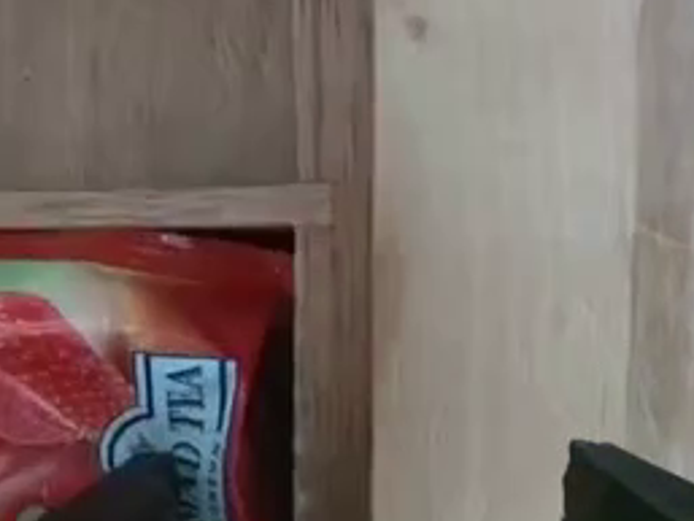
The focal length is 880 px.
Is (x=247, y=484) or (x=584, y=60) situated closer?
(x=247, y=484)

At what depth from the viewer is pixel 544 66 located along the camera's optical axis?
12.9 cm

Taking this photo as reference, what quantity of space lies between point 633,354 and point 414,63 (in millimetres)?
53

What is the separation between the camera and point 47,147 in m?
0.131

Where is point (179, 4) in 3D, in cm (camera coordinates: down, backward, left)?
(-3.7, -12.9, 2.5)

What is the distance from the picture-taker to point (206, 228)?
0.103 m

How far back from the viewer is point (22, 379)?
92 mm

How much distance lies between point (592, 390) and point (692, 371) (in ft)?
0.048

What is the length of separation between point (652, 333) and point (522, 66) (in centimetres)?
4.3

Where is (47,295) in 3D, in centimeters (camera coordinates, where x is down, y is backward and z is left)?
(0.4, -9.4, 3.3)

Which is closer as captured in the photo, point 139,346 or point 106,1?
point 139,346

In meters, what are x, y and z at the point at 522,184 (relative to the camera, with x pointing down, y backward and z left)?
(-0.011, -0.130, -0.025)

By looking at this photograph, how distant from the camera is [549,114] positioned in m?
0.130

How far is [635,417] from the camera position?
13.2 centimetres

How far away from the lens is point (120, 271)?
0.097 m

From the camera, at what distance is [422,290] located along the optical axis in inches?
5.17

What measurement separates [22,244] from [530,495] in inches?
3.28

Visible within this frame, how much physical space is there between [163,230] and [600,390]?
0.231 ft

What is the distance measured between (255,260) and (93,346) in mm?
21

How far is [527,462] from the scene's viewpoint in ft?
0.435
